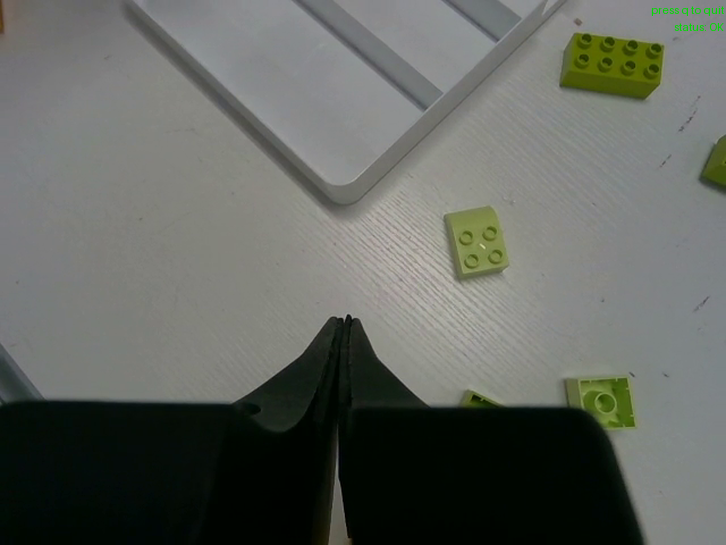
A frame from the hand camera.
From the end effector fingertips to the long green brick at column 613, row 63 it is 11.6 inches.
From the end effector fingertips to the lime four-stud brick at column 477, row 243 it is 6.7 inches.
